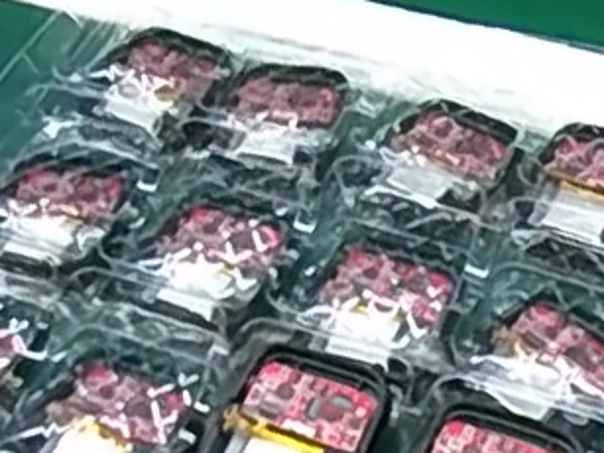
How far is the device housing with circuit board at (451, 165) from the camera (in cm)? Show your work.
Edge pixels: (381, 156), (517, 156)
Actual size ≈ 4.0 cm
Apparent size = 517 − 381 = 136 px
Focal length ≈ 1120 px
Distance = focal length × actual size / apparent size = 1120 × 4.0 / 136 = 32.9 cm
